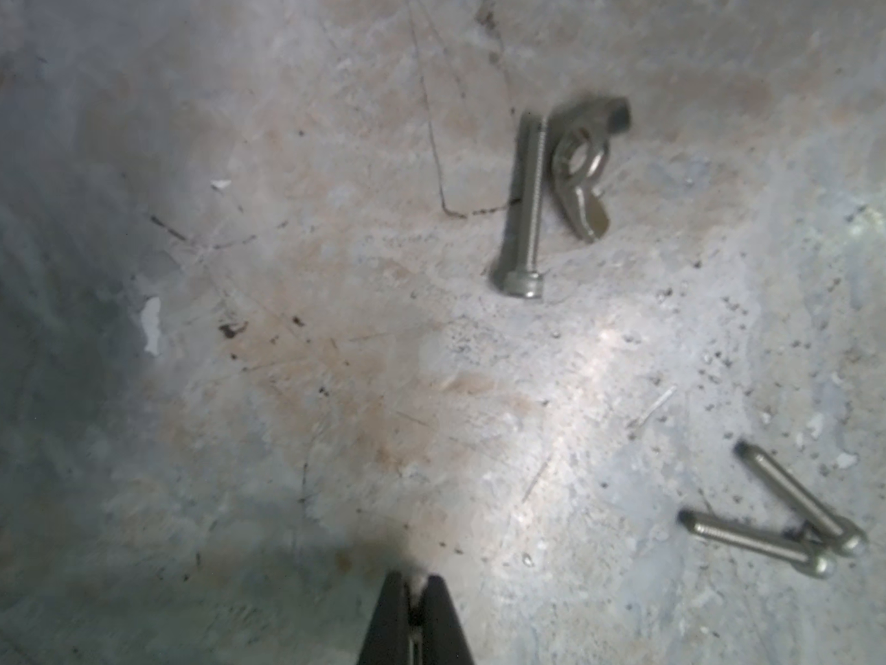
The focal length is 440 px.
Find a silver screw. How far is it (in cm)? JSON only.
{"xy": [839, 531], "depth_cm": 11.0}
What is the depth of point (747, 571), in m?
0.12
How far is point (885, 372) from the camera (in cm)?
10.9
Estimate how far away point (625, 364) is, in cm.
10.4
